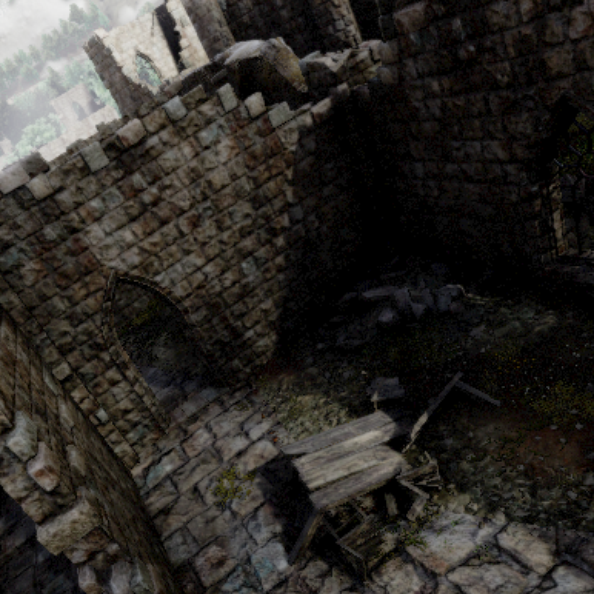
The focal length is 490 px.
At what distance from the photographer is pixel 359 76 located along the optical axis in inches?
483

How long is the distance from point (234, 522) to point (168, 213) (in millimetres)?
6722

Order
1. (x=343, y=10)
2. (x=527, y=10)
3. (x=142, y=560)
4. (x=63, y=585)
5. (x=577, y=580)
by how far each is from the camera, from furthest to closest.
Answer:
1. (x=343, y=10)
2. (x=63, y=585)
3. (x=527, y=10)
4. (x=142, y=560)
5. (x=577, y=580)

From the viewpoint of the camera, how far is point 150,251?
11.0 meters

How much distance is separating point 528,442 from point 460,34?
6.69 m

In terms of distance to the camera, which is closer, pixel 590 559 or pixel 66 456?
pixel 590 559

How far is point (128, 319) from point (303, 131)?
1202 centimetres

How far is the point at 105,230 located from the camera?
10.4m

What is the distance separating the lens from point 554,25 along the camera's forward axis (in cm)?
785

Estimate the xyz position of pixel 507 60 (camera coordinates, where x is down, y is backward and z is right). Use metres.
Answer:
(-3.55, -8.70, 3.16)

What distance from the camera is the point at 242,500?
923 centimetres

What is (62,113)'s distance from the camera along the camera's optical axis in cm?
7720

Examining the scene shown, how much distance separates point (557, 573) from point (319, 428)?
494cm

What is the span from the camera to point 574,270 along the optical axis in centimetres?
985

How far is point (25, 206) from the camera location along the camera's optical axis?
9.64 metres

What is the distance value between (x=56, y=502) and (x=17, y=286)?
549 centimetres

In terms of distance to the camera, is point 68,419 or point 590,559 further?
point 68,419

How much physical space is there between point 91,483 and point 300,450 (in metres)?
3.55

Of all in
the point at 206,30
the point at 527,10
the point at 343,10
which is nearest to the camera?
the point at 527,10

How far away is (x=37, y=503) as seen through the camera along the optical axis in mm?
5825

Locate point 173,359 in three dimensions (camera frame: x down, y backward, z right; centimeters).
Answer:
(210, -1583, -415)

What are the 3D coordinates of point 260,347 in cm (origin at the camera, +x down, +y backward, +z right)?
(138, -1297, -101)

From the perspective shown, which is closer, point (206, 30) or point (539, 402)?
point (539, 402)
